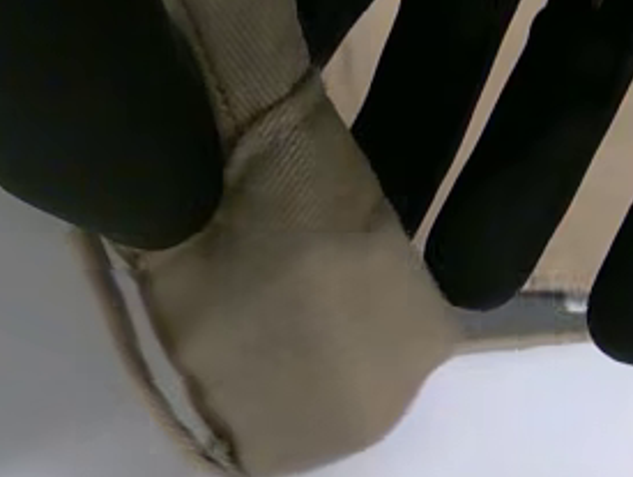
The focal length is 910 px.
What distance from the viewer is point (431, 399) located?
272mm

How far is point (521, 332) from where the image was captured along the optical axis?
0.30m

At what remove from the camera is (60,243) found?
22.5cm

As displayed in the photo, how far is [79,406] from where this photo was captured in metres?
0.21

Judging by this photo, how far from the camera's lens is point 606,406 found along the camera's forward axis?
317 millimetres

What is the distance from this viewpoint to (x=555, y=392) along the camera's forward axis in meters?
0.30

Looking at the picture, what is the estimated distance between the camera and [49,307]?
0.22 m

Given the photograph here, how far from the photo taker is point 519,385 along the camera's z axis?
11.64 inches

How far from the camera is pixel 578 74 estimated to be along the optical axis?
133mm
